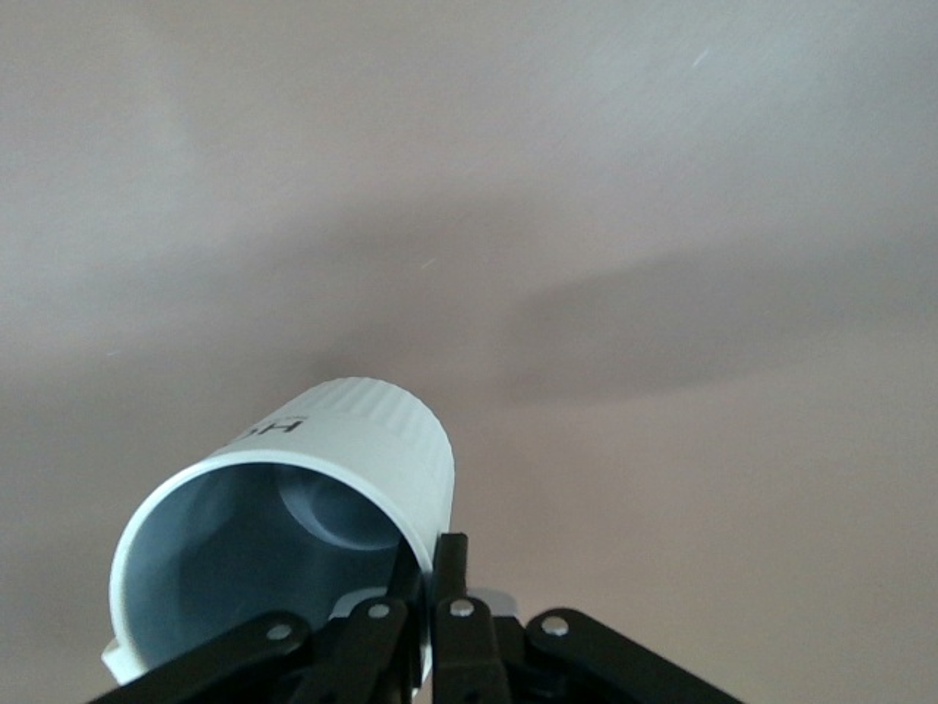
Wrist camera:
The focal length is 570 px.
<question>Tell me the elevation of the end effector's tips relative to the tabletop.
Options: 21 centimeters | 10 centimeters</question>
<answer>21 centimeters</answer>
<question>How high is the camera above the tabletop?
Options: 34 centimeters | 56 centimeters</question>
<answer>34 centimeters</answer>
